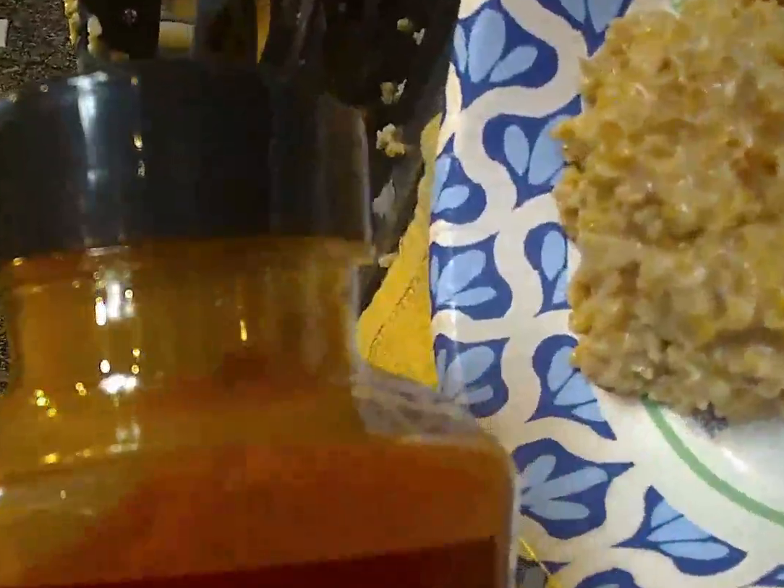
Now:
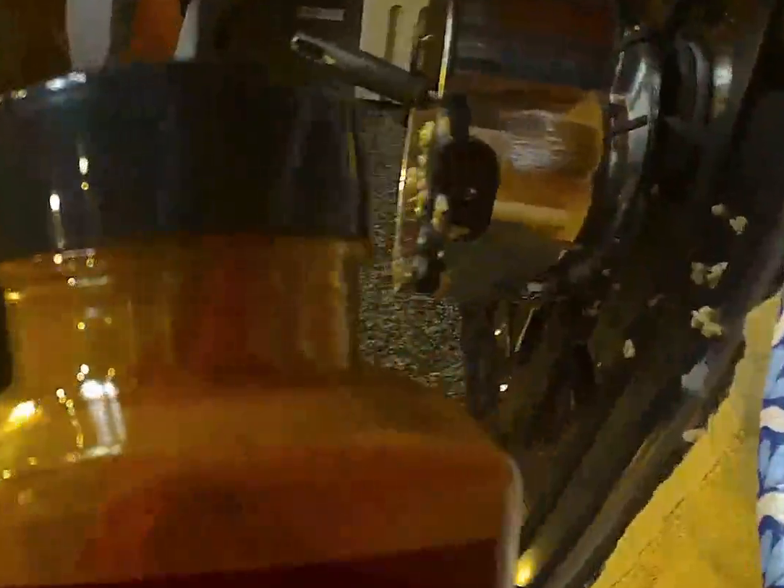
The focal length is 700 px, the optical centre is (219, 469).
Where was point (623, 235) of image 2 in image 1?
[308, 56]
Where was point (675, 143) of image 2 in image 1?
out of view
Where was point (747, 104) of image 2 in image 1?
out of view
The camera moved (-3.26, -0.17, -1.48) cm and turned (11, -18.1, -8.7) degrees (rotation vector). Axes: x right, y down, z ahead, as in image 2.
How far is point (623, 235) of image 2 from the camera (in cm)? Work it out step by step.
Same point in image 1: (308, 56)
Lens distortion: too large to triangulate
Depth: about 33.1 cm
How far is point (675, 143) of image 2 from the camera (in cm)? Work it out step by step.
Same point in image 1: out of view, so can't triangulate
Depth: about 28.4 cm
